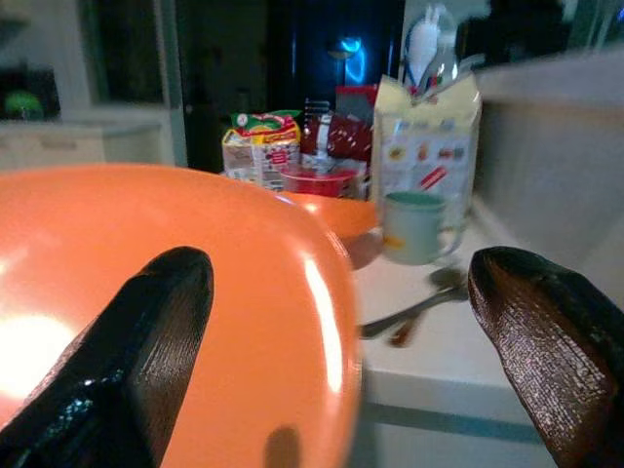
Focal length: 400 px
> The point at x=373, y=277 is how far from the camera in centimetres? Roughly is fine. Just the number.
47
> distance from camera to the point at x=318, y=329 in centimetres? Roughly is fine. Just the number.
17
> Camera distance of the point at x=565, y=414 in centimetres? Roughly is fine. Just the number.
7
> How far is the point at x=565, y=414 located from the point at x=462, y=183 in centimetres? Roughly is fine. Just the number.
55
